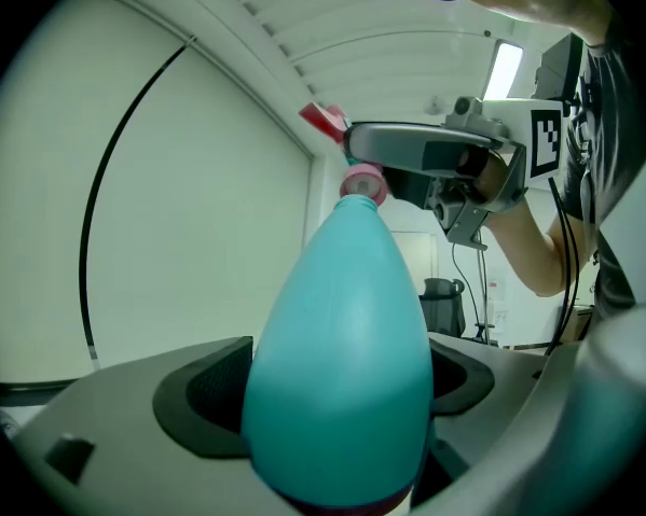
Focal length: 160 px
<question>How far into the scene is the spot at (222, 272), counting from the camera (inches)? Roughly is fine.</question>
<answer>41 inches</answer>
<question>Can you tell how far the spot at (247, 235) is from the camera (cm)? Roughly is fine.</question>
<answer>122 centimetres</answer>
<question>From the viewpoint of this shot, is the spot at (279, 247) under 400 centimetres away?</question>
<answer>yes</answer>
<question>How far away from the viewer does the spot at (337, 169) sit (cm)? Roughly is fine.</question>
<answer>228 centimetres</answer>
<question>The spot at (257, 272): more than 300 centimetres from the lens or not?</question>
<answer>no</answer>
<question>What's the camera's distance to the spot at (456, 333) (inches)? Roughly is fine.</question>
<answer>45 inches</answer>
